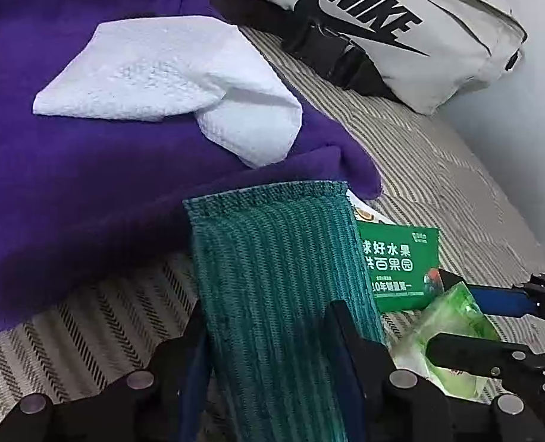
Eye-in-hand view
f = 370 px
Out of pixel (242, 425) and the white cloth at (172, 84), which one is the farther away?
the white cloth at (172, 84)
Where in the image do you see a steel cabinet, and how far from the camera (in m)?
This photo doesn't show any steel cabinet.
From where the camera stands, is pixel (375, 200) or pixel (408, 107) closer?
pixel (375, 200)
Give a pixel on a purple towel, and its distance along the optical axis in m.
(11, 185), 0.129 meters
